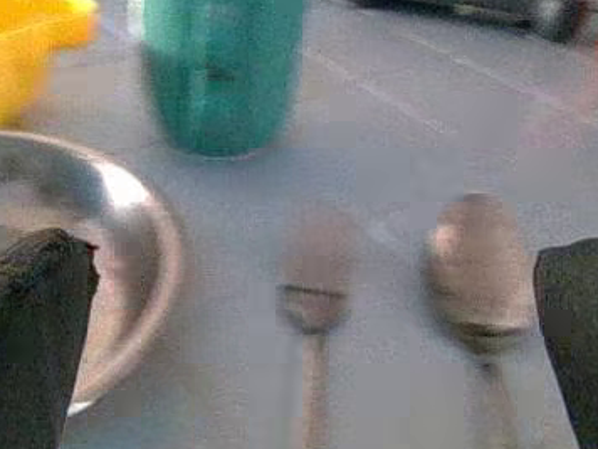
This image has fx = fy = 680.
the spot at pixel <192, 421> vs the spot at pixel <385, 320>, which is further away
The spot at pixel <385, 320>.
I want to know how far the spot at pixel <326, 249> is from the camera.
Approximately 0.269 m.
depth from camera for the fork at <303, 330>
Approximately 0.227 m.
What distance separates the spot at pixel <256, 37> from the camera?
Approximately 0.277 m.
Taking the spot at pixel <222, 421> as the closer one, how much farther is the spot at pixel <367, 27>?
Approximately 0.346 m.
